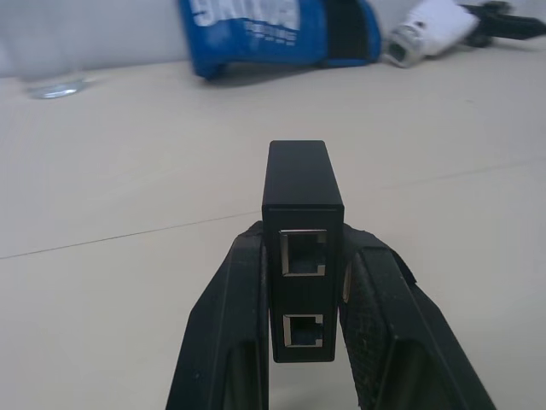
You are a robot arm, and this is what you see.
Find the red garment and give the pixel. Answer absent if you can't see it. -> absent
Say the depth of the point at column 382, row 47. (in m) -> 0.509 metres.
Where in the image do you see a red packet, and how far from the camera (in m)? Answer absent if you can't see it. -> absent
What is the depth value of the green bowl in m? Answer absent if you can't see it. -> absent
